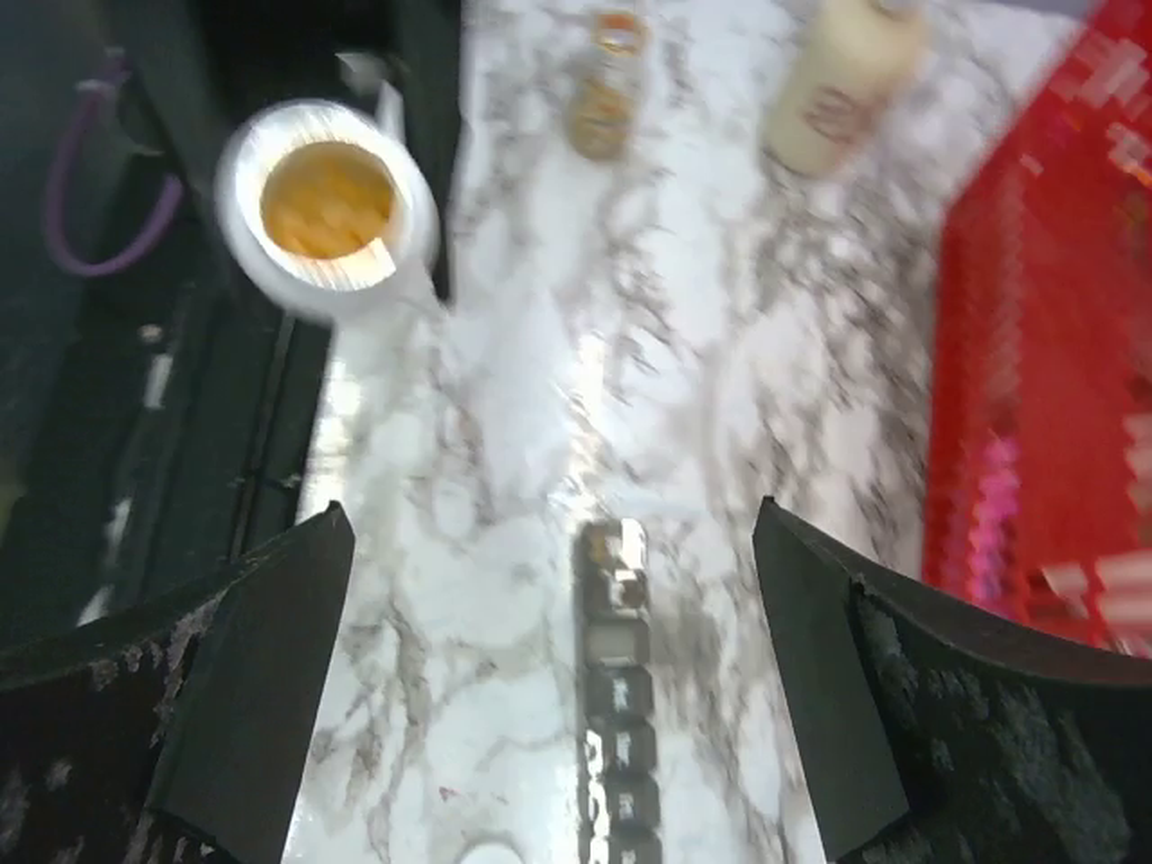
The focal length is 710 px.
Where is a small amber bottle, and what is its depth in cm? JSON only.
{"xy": [614, 65], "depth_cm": 46.3}
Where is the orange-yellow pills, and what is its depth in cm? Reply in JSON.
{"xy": [324, 198], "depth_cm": 16.0}
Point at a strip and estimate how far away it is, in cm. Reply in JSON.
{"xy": [616, 702], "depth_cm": 39.7}
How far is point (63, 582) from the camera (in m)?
0.397
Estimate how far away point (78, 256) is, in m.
0.457
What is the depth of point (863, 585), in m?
0.100
